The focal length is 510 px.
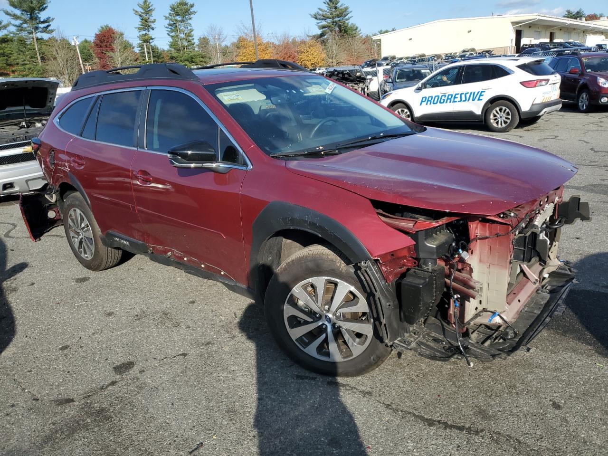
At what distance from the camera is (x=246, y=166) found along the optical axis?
332 cm

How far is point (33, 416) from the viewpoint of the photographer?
122 inches

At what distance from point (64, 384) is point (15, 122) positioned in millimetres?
6854

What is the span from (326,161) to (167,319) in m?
1.98

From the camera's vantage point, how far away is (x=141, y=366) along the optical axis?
3.55 meters

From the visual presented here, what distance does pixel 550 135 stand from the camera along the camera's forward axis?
11656 millimetres

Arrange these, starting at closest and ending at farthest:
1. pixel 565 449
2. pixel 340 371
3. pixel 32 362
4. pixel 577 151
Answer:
pixel 565 449 → pixel 340 371 → pixel 32 362 → pixel 577 151

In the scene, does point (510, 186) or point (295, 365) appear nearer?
point (510, 186)

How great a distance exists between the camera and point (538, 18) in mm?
49781

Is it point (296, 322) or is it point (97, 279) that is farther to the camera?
point (97, 279)

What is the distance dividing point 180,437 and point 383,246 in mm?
1530

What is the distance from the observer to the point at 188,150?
10.7 ft

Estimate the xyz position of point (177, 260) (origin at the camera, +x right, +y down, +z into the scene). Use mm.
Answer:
(-994, 257, 4051)

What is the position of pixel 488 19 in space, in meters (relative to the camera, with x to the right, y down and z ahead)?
(18.97, -21.41, 52.81)

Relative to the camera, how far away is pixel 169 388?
3279 mm

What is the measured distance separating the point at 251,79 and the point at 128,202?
143cm

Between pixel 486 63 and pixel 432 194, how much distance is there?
1105cm

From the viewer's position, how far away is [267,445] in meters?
2.72

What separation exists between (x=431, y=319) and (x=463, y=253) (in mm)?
487

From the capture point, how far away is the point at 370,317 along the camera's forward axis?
116 inches

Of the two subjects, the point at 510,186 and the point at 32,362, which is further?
the point at 32,362

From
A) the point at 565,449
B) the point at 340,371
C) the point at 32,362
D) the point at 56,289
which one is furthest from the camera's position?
the point at 56,289

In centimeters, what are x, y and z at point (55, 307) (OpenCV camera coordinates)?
(-223, 71, 461)
